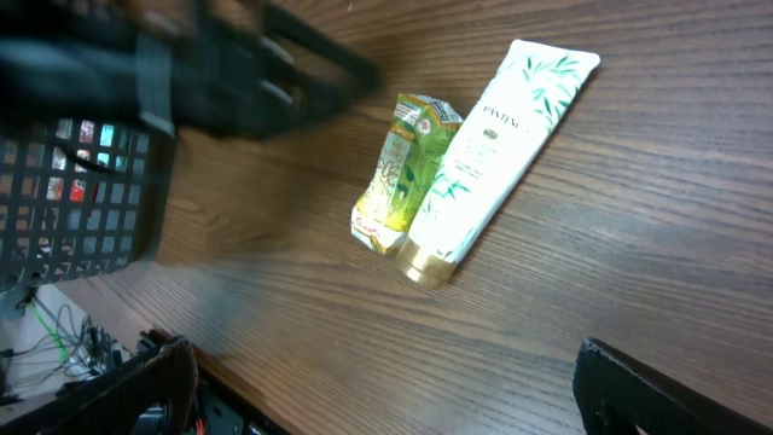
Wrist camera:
Prompt: Give the horizontal direction the tube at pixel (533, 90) has to move in to be centred in the image.
Response: Left

Prompt: Do you think the tube is narrow enough for the gripper fingers if they open to 3 cm? Write 1 for yes and 0 for no.
Response: 0

Prompt: Judging by depth from the camera, is the tube farther or closer than the basket at pixel (81, 216)?
Response: Closer

Prompt: Image-space vertical direction needed to move the basket at pixel (81, 216) onto the tube: up or down?
Response: Up

